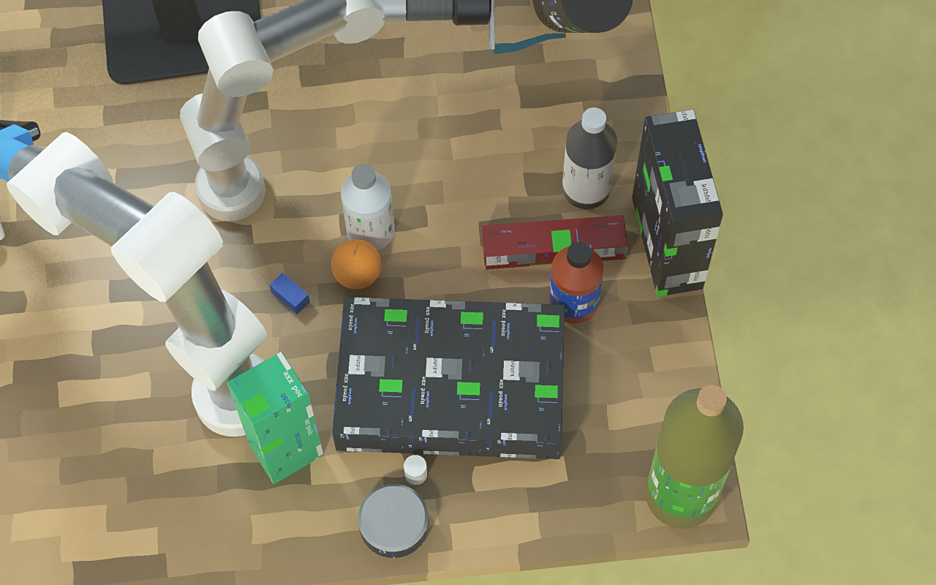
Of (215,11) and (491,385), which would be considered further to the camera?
(215,11)

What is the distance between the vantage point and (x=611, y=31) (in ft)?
7.707

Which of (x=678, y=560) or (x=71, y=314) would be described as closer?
(x=71, y=314)

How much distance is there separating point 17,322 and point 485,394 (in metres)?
0.623

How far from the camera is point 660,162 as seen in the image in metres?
2.017

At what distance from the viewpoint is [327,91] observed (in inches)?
90.91

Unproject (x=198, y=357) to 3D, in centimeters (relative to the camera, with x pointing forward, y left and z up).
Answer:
(189.7, 30.7, -7.4)

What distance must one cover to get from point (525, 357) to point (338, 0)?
502 mm

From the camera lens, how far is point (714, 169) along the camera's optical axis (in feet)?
10.935

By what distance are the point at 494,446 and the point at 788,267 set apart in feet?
4.450

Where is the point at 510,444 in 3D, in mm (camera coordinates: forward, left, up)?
(2028, -51, -185)

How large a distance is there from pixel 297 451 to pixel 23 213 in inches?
21.03

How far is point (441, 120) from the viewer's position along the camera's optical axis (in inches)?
90.04

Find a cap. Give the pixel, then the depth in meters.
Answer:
[415,469], 2.031 meters

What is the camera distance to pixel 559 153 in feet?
7.421

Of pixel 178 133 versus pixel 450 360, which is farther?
pixel 178 133

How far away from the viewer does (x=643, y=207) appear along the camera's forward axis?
215.4cm

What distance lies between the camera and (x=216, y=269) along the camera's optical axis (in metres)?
2.189
